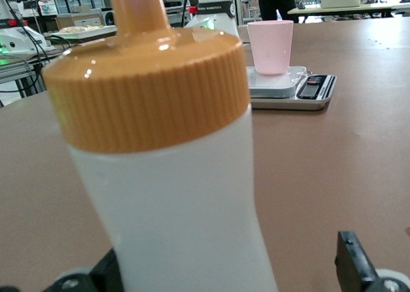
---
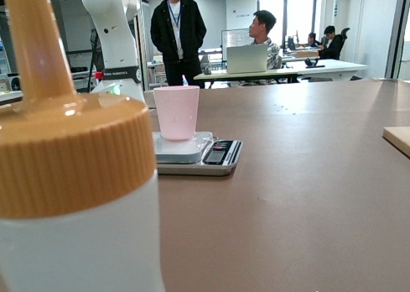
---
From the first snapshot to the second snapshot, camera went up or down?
up

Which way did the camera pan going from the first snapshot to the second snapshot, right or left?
right

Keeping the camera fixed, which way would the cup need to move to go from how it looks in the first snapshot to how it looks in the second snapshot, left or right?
left

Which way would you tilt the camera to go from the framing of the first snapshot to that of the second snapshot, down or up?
up

